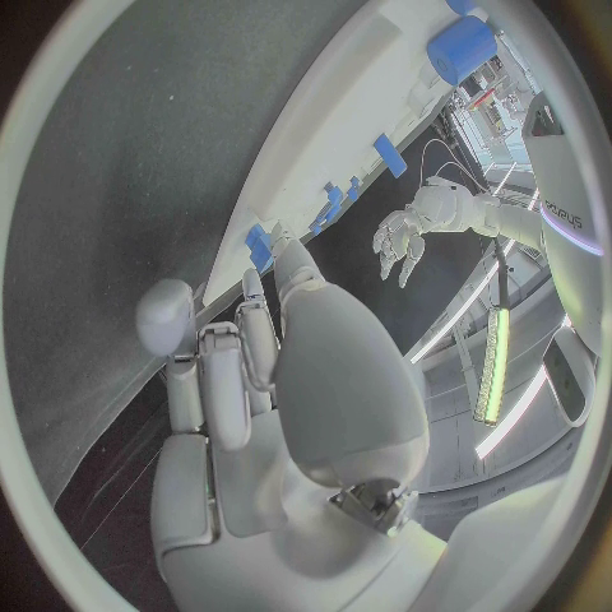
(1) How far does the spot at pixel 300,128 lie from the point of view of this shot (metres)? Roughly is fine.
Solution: 0.06
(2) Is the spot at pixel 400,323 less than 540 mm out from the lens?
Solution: no
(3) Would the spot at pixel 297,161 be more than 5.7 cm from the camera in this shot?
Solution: yes
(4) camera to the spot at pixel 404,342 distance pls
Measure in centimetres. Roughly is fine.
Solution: 134
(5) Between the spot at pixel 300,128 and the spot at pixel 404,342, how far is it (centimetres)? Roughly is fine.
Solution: 160
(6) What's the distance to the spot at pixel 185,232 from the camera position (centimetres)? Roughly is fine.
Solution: 7
